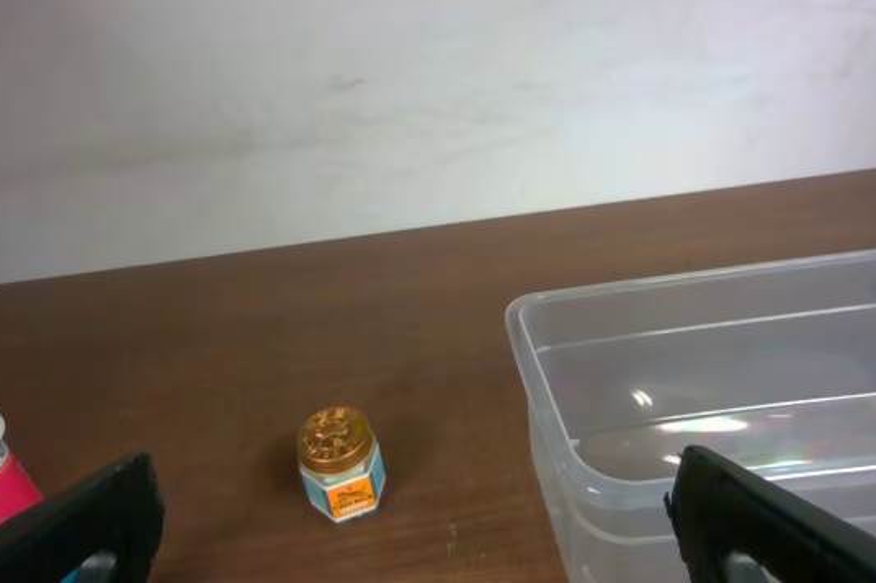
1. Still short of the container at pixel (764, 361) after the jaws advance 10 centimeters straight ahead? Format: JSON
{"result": true}
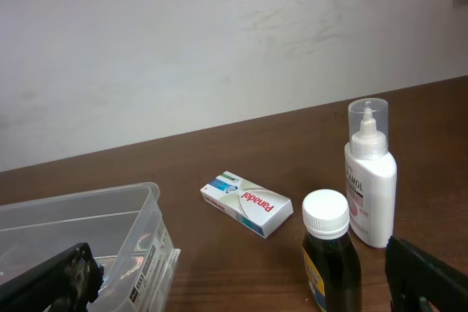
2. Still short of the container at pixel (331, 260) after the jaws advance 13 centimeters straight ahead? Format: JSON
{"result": false}
